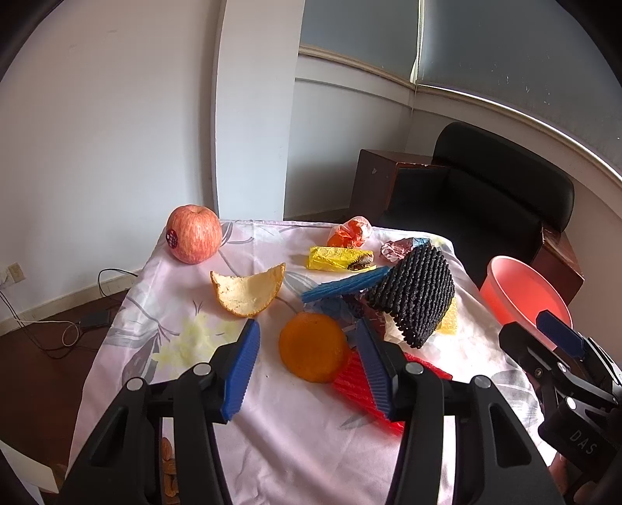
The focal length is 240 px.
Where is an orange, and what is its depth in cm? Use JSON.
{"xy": [314, 349], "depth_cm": 20.6}
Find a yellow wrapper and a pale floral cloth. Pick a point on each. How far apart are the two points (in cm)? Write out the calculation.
Yellow wrapper: pixel (322, 258), depth ≈ 31.5 cm
Pale floral cloth: pixel (296, 444), depth ≈ 15.1 cm
Offset in the image plane ≈ 15.3 cm
Depth offset = 31.5 - 15.1 = 16.4 cm
Distance = sqrt(offset in the image plane^2 + depth offset^2) = sqrt(15.3^2 + 16.4^2) = 22.4 cm
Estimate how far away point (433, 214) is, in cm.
88.5
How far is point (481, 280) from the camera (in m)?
0.576
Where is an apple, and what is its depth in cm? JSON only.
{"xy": [193, 228], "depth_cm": 27.8}
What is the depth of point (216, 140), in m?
0.662
